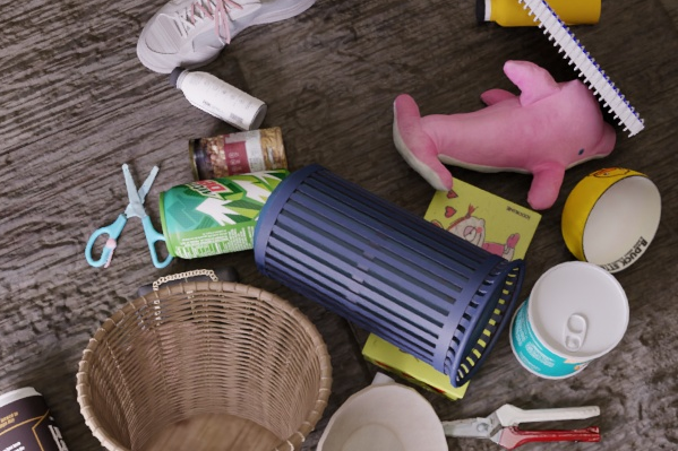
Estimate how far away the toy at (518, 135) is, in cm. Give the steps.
Endpoints: (392, 107), (612, 152)
True size ≈ 24.6 cm
Apparent size = √((612 − 392)² + (152 − 107)²) = 225 px
Focal length ≈ 1040 px
Depth = focal length × true size / apparent size = 1040 × 24.6 / 225 = 113.7 cm
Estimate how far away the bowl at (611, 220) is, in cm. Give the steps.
Endpoints: (611, 167), (611, 272)
True size ≈ 11.7 cm
Apparent size = 272 − 167 = 105 px
Depth = focal length × true size / apparent size = 1040 × 11.7 / 105 = 115.9 cm
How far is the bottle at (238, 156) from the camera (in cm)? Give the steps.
Endpoints: (190, 159), (284, 146)
True size ≈ 10.8 cm
Apparent size = √((284 − 190)² + (159 − 146)²) = 95 px
Depth = focal length × true size / apparent size = 1040 × 10.8 / 95 = 118.2 cm
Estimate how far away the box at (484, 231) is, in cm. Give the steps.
Endpoints: (490, 192), (410, 380)
True size ≈ 22.4 cm
Apparent size = √((490 − 410)² + (380 − 192)²) = 204 px
Depth = focal length × true size / apparent size = 1040 × 22.4 / 204 = 114.2 cm
